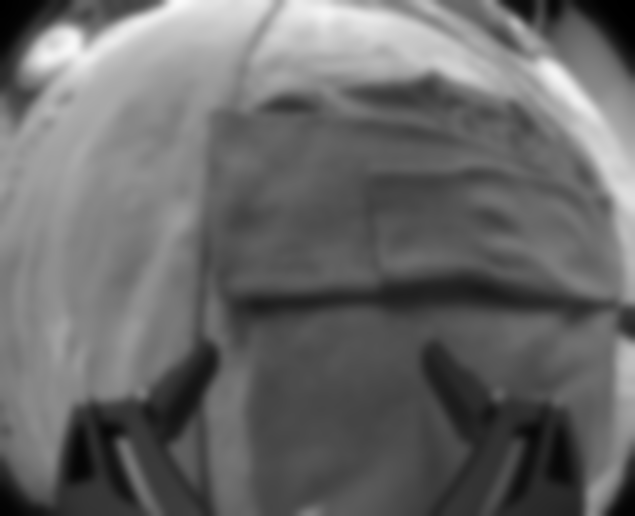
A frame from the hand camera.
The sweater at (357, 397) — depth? Roughly 5 in
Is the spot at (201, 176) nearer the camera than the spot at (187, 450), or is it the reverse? The spot at (187, 450)
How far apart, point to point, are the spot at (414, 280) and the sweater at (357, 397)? Roughly 3 in
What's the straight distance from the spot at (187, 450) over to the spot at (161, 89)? Roughly 12 in
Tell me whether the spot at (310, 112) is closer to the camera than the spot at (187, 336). No
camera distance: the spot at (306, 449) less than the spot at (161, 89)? Yes
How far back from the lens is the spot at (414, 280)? Roughly 5 in
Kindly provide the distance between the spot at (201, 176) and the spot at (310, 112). Roughly 4 in
